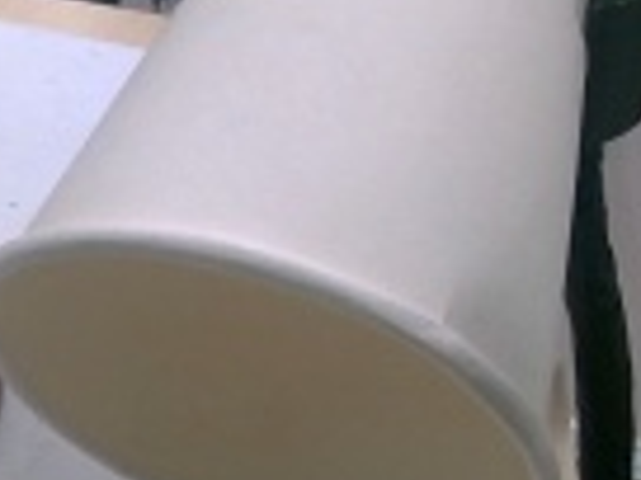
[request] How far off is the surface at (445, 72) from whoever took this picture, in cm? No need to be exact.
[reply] 11 centimeters
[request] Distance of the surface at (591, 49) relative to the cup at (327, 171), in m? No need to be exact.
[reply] 0.06 meters
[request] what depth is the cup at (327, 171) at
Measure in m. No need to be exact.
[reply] 0.10 meters
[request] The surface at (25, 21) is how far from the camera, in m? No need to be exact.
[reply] 0.57 meters
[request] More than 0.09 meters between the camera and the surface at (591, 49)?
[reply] yes
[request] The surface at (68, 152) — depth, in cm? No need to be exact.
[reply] 43 centimeters
